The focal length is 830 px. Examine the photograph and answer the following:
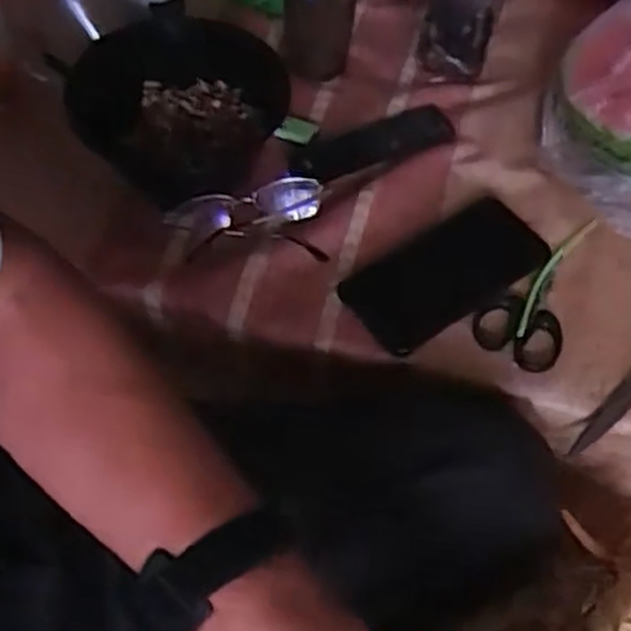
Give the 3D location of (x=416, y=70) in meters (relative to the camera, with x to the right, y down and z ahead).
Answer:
(0.092, -0.224, 0.748)

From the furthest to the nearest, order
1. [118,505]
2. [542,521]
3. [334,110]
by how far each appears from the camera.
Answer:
[334,110], [542,521], [118,505]

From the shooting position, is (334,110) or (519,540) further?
(334,110)

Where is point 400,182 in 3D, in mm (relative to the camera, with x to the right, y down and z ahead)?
(70, -110, 682)

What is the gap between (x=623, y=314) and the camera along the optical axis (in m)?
0.628

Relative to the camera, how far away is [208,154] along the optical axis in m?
0.651

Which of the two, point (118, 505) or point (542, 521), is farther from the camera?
point (542, 521)

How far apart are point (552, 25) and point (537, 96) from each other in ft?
0.410

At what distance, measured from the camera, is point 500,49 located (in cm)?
79.7

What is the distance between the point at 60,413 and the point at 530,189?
1.460ft

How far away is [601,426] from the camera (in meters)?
0.589

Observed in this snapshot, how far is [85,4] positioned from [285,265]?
273 mm

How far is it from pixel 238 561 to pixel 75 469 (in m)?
0.087

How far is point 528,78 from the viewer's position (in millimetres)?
748

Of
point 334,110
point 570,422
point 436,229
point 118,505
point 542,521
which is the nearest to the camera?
point 118,505

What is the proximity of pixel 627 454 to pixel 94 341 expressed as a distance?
40.8 centimetres

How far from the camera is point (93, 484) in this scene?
0.381 m

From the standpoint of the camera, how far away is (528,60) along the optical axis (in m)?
0.777

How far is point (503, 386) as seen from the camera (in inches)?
23.42

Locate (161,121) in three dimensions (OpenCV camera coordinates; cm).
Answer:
(-12.8, -16.1, 68.5)

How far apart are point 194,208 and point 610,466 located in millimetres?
371

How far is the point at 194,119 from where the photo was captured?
2.247 feet

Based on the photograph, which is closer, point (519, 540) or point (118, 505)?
point (118, 505)
